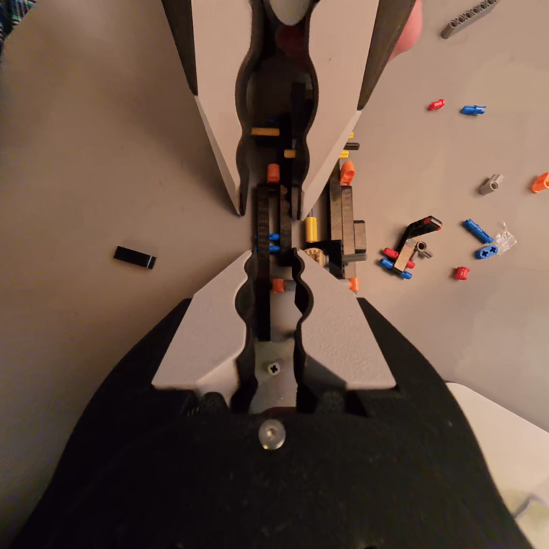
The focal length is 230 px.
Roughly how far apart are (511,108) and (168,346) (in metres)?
0.30

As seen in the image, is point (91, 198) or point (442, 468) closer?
point (442, 468)

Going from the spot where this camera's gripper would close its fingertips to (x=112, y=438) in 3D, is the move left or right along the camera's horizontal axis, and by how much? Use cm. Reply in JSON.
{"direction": "left", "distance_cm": 3.7}

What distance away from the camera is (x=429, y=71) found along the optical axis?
0.18m

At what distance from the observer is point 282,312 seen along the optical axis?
0.15 meters

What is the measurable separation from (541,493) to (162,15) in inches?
16.75

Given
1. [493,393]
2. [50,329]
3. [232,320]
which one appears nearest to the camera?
[232,320]

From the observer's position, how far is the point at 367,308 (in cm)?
8.9

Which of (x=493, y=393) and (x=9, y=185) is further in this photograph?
(x=493, y=393)

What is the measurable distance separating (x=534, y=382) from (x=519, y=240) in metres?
0.11

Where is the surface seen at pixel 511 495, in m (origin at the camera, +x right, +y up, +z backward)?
(0.162, -0.152, -0.158)

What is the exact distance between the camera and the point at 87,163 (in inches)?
5.84

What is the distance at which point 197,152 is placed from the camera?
15.7cm

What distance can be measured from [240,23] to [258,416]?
14.0 centimetres

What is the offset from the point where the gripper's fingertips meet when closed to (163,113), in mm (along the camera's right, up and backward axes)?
(-76, 95, -4)

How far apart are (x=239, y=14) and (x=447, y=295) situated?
20.0cm

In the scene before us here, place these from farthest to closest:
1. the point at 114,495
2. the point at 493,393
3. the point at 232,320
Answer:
the point at 493,393, the point at 232,320, the point at 114,495

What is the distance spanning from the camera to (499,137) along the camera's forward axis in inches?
7.23

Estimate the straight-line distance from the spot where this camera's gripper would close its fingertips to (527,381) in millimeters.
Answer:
209

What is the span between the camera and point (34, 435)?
0.13m

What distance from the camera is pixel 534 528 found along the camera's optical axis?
15.4 cm

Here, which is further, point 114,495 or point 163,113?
point 163,113

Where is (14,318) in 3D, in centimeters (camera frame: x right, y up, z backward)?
(-15.5, -2.6, -13.7)

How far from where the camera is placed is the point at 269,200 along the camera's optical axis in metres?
0.16

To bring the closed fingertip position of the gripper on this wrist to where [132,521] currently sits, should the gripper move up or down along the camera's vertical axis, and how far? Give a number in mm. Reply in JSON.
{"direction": "down", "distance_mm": 56}

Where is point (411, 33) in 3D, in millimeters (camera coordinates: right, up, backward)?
(66, 117, -112)

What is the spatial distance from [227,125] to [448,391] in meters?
0.14
